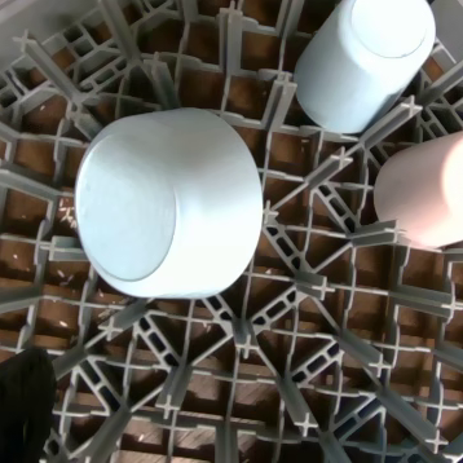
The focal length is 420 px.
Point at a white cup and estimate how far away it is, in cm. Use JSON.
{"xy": [168, 186], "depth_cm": 20.7}
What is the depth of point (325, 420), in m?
0.309
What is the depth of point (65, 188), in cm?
30.7
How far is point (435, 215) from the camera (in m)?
0.239
